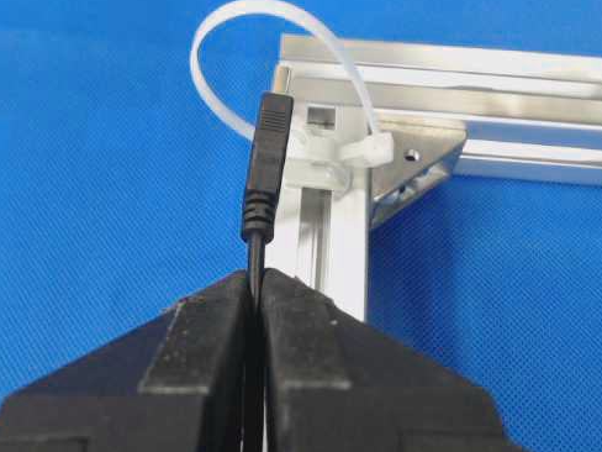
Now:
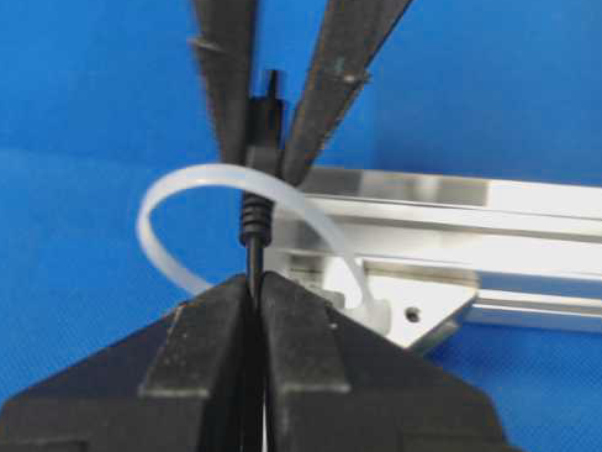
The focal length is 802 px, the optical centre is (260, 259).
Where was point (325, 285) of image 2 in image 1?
[334, 132]
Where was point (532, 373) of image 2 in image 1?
[516, 217]
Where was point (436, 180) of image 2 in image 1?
[433, 47]
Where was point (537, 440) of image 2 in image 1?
[518, 270]
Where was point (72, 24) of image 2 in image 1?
out of view
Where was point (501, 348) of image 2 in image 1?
[489, 198]
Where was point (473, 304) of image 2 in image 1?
[464, 154]
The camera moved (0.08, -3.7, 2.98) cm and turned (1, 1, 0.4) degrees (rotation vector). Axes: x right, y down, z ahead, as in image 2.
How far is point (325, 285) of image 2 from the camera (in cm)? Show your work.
Match in image 1: (334, 132)
Lens distortion: small
With the camera's turn undone = (334, 132) rotated by (-1, -1, -0.4) degrees = (319, 146)
Disparity in y = 146 − 285 = -139 px
Pixels from centre = 146 − 259 = -113 px
Depth = (focal length × move down − pixels from centre × move ahead) ÷ disparity = (802 × (-3.7) − (-113) × 2.98) ÷ (-139) = (-2967.4 − (-336.74)) ÷ (-139) = -2630.66 ÷ (-139) = 18.9 cm
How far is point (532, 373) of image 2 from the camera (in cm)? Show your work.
Match in image 1: (516, 217)
Lens distortion: small
With the camera's turn undone = (516, 217) rotated by (-1, -1, -0.4) degrees = (500, 229)
Disparity in y = 229 − 373 = -144 px
Pixels from centre = 229 − 259 = -30 px
Depth = (focal length × move down − pixels from centre × move ahead) ÷ disparity = (802 × (-3.7) − (-30) × 2.98) ÷ (-144) = (-2967.4 − (-89.4)) ÷ (-144) = -2878 ÷ (-144) = 20.0 cm
